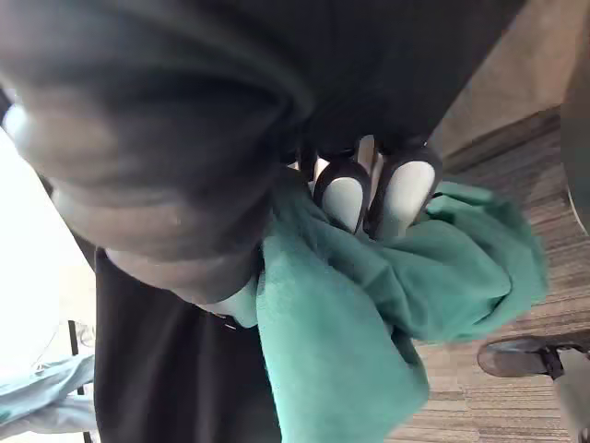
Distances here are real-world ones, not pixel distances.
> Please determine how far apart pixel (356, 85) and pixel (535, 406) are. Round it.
Approximately 30 inches.
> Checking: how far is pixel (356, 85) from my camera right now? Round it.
Approximately 3 inches.
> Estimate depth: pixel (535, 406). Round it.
Approximately 21 inches.
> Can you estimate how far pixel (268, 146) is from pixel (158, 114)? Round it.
Approximately 1 inch.
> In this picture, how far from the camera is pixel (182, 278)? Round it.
Approximately 3 inches.
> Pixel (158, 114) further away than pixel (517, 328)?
No.
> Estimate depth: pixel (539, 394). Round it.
Approximately 21 inches.
